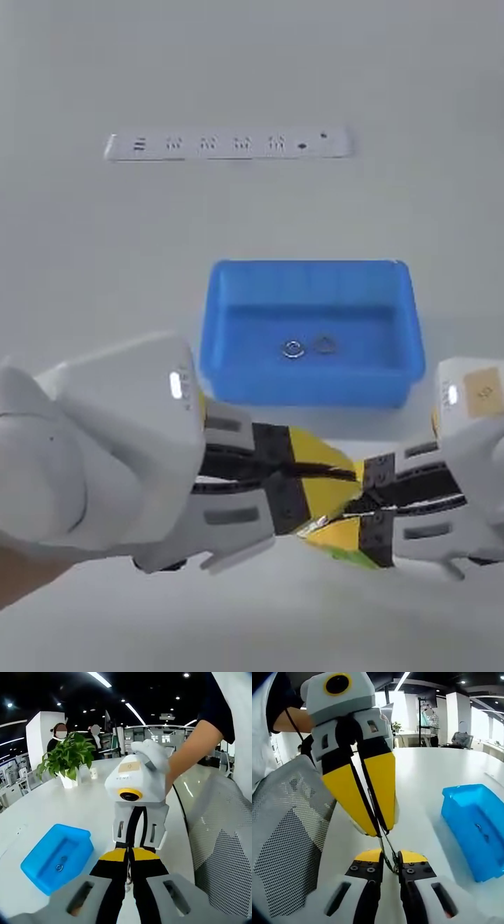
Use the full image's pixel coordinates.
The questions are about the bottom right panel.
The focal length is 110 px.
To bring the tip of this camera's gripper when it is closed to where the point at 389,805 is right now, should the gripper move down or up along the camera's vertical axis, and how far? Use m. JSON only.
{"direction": "up", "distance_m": 0.059}

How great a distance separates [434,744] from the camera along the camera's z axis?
6.840 ft

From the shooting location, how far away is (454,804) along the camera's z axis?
0.138 meters

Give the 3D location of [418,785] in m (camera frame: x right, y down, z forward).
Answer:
(0.109, -0.035, 0.283)

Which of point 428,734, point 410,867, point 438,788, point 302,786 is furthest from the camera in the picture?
point 428,734

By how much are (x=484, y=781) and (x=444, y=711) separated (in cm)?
461.8

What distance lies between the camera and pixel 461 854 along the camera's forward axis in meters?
0.113

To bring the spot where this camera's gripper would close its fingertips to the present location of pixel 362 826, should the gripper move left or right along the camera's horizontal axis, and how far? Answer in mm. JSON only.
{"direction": "left", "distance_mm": 32}

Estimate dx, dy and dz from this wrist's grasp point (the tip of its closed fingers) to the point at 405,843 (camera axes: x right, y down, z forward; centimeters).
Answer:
(2.0, 0.5, 3.3)

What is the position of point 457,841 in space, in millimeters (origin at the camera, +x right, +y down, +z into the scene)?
(124, 70, 134)

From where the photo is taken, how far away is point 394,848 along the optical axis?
152mm

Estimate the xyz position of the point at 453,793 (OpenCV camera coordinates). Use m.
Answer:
(0.135, -0.009, 0.166)

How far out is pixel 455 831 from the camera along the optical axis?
0.139m

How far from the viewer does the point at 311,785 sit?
9.48 inches

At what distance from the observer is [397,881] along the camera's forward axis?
11.0cm

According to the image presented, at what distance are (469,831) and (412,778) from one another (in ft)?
0.786

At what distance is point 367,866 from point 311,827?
0.601 ft

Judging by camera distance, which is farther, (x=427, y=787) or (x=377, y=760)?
(x=427, y=787)

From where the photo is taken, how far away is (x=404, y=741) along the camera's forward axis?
2.660m

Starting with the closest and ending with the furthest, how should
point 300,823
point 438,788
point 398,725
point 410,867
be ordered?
point 410,867, point 300,823, point 438,788, point 398,725

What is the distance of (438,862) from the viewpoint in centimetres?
11.8

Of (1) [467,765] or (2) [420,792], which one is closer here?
(2) [420,792]

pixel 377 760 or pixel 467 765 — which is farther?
pixel 467 765

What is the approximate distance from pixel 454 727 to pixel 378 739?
454.9 centimetres

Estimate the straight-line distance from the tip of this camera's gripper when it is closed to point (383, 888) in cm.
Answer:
5.4

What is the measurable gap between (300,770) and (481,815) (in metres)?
0.423

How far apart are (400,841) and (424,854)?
0.137 ft
